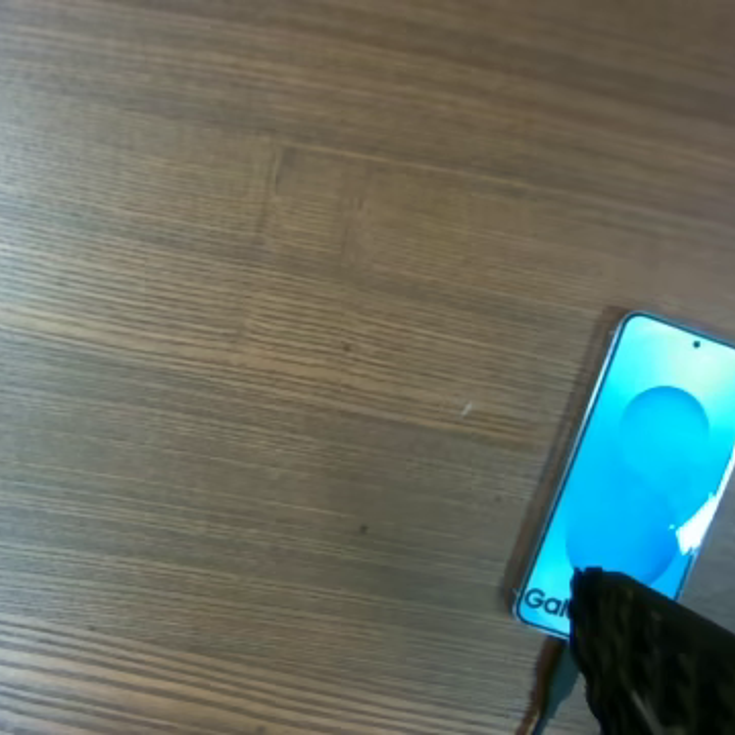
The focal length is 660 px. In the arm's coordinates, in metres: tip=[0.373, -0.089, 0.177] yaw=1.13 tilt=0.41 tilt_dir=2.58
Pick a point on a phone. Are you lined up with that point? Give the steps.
Phone: at (680, 380)
Going straight down, the gripper lands at: (250, 426)
Offset right in the image ≈ 0.187 m
Offset up in the image ≈ 0.021 m
Image right, in the arm's axes = (cos(yaw), sin(yaw)) = (cos(1.13), sin(1.13)) = (0.427, 0.904)
Image up, in the arm's axes = (-sin(yaw), cos(yaw)) = (-0.904, 0.427)
Move = offset right × image right + offset up × image up = 0.187 × (0.427, 0.904) + 0.021 × (-0.904, 0.427) = (0.061, 0.178) m
Goal = tip + move = (0.373, -0.089) + (0.061, 0.178) = (0.434, 0.089) m
Length of the move = √(0.061² + 0.178²) = 0.188 m
Lined up (within 0.02 m)? 0.188 ≥ 0.02, so no
